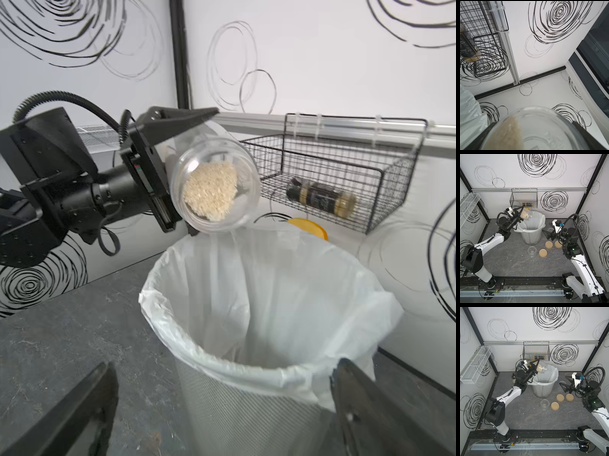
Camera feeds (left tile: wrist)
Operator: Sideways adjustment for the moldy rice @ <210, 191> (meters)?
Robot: 0.015m to the left
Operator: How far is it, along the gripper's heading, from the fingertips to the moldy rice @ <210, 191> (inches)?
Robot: 6.0in
